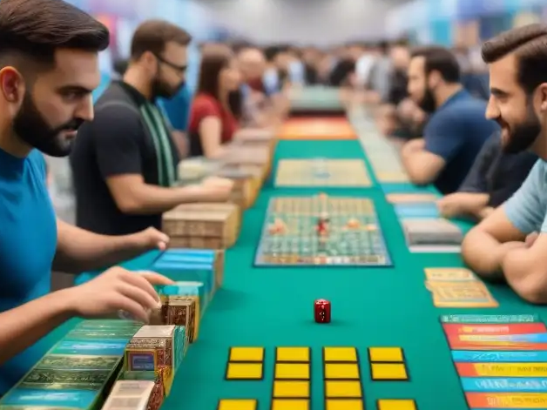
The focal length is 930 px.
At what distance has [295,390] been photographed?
1809 millimetres

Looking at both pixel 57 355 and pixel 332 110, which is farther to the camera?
pixel 332 110

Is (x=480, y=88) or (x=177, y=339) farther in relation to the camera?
(x=480, y=88)

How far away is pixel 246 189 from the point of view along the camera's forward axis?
376 centimetres

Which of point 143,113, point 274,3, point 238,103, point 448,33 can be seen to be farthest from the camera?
point 274,3

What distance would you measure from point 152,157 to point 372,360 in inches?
73.9

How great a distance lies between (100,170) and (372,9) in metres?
28.1

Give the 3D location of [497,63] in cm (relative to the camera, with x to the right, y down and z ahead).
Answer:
(65, -41, 267)

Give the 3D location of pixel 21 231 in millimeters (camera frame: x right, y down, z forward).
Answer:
(-525, 55, 1982)

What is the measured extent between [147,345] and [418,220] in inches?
72.4

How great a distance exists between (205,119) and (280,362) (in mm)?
3970

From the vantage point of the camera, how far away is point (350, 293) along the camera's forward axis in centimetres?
255

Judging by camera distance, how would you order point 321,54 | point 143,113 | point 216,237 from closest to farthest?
point 216,237 < point 143,113 < point 321,54

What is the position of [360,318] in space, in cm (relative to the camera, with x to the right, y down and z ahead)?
(22, 28, 232)

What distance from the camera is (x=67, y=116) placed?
1939 millimetres

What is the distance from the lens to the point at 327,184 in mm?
4599

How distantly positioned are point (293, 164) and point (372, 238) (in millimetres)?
2184

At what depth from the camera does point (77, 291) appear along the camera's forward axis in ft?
5.72

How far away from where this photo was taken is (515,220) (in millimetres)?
2905

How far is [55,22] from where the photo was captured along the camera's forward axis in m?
1.89

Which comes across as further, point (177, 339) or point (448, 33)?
point (448, 33)

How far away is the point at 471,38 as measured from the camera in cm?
1375

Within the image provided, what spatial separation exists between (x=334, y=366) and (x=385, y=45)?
438 inches
